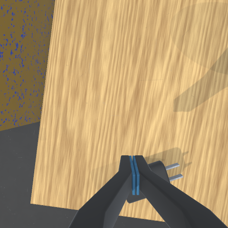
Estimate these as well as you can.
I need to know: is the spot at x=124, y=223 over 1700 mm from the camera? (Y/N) N
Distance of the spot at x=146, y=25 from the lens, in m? 0.192 m
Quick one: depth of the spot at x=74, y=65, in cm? 19.6 cm
